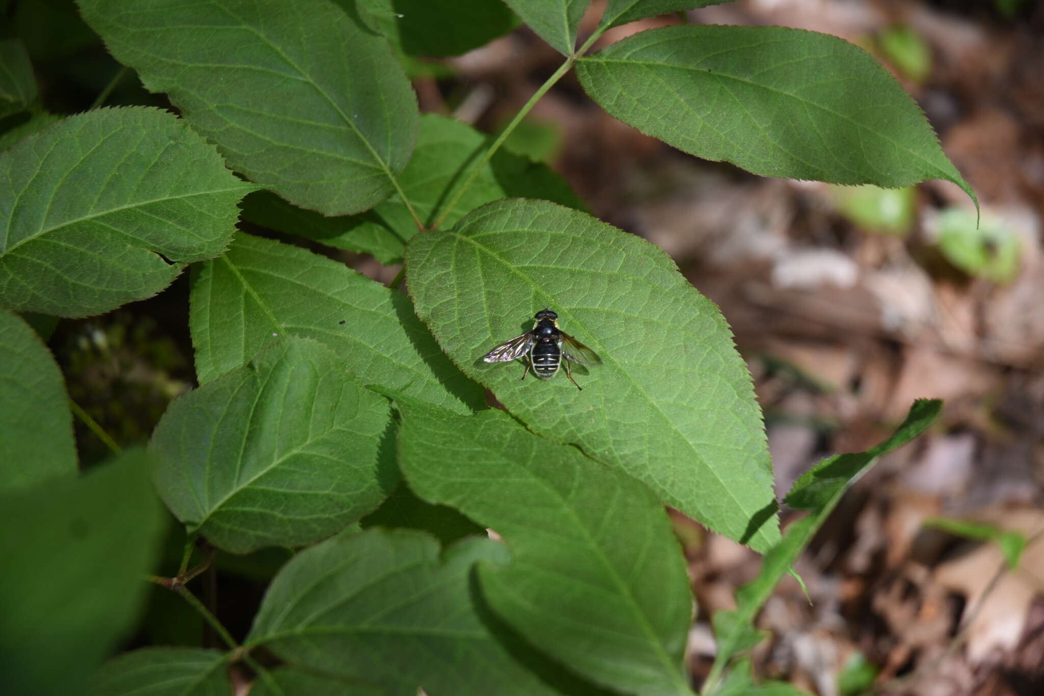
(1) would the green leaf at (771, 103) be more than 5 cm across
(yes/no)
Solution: No
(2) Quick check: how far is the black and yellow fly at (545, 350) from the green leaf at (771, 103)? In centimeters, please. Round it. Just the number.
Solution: 6
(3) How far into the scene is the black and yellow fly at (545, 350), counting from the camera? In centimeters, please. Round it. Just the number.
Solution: 16
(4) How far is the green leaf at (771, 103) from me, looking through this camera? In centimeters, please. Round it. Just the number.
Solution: 17
